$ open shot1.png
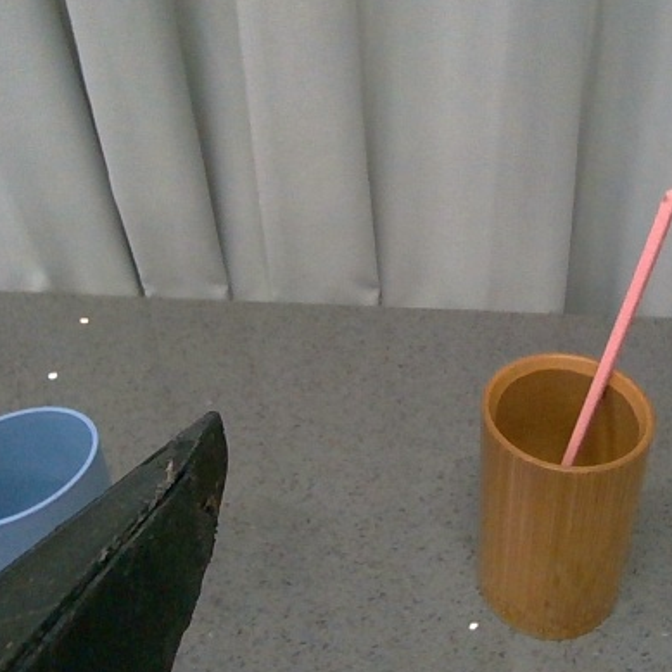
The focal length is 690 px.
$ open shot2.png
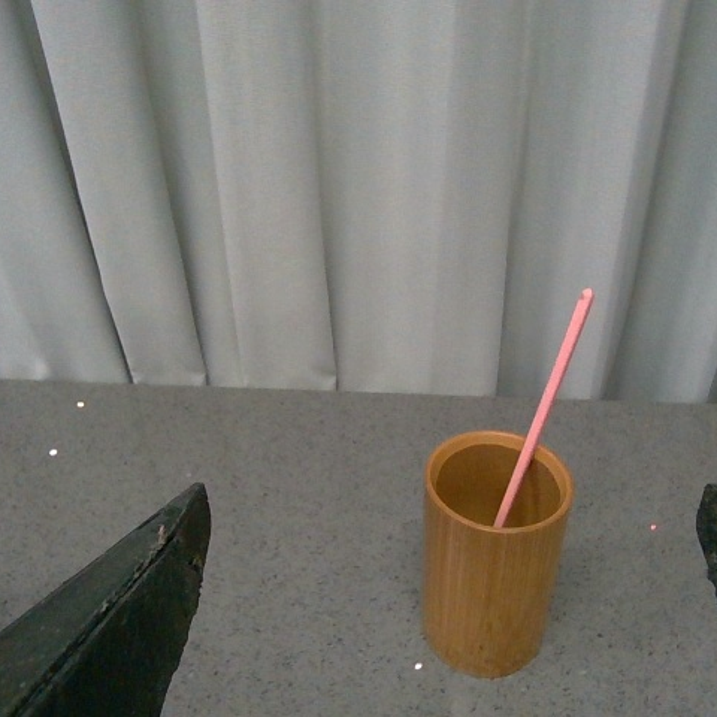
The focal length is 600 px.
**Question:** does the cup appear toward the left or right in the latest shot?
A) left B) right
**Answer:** B) right

